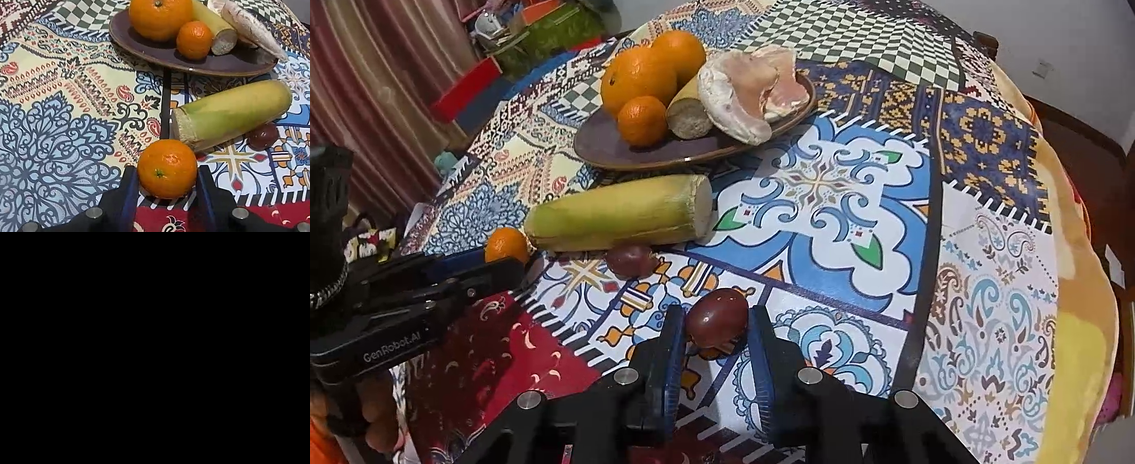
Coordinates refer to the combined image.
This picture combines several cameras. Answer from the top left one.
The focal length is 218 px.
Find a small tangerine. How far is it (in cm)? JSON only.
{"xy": [166, 168], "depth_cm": 11.0}
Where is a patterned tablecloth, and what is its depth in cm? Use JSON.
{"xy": [26, 136], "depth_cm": 13.0}
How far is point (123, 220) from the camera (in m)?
0.081
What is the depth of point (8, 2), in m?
0.217
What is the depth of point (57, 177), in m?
0.120
